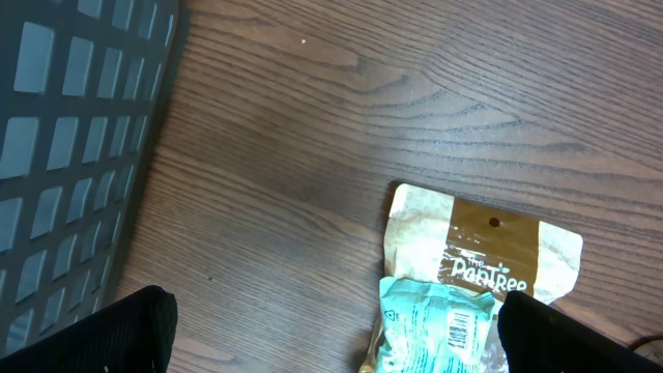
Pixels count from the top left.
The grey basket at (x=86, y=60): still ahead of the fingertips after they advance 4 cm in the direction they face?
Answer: Yes.
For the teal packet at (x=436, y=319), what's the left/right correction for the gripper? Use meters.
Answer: Right by 0.07 m.
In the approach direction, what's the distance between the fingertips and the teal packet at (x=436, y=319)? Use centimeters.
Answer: 10 cm.
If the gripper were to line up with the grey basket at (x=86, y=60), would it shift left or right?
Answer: Left.
